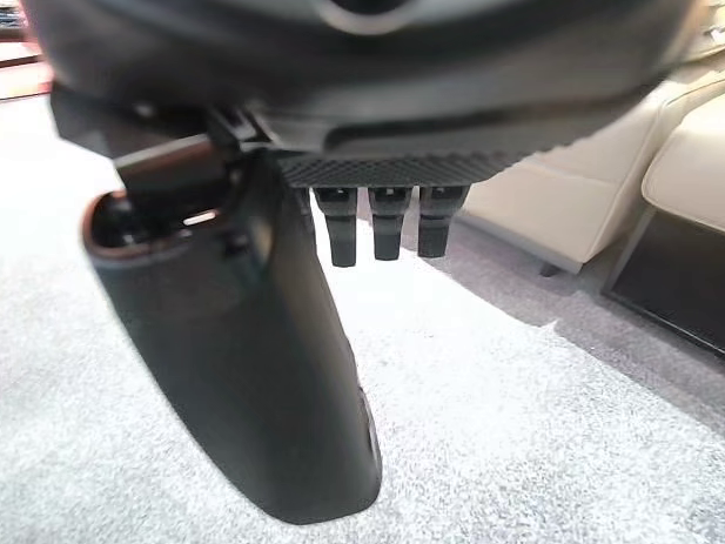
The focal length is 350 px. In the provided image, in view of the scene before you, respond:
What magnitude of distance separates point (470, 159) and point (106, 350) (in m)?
0.766

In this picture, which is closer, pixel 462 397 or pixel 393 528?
pixel 393 528

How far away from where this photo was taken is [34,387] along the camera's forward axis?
0.576 meters

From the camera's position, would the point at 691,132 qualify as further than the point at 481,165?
Yes

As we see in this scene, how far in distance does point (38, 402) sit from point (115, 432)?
0.542ft

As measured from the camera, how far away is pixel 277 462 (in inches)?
3.06

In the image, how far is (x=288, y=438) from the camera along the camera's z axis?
76 millimetres

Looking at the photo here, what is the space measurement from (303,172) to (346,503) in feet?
0.285

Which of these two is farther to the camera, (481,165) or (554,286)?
(554,286)

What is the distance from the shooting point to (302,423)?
7.6 cm

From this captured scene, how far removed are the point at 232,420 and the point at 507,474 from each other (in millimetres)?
488

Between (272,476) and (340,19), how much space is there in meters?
0.087

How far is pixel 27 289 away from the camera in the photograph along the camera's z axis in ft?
2.656

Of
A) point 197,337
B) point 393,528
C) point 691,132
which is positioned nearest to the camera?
point 197,337

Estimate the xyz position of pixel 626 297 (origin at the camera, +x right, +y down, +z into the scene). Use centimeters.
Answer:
(50.3, 5.0, 68.3)

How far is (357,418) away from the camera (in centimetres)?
9.2

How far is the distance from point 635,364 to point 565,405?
16.0cm

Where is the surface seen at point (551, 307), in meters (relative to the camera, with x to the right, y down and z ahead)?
(0.371, 0.069, 0.700)

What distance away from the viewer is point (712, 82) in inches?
22.64

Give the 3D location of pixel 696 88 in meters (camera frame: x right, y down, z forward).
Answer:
(0.499, -0.274, 0.541)

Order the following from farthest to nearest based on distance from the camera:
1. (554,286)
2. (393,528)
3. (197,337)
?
(554,286) → (393,528) → (197,337)

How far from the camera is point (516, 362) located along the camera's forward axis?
59.0cm

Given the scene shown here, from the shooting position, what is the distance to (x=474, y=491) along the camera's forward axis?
0.432 metres
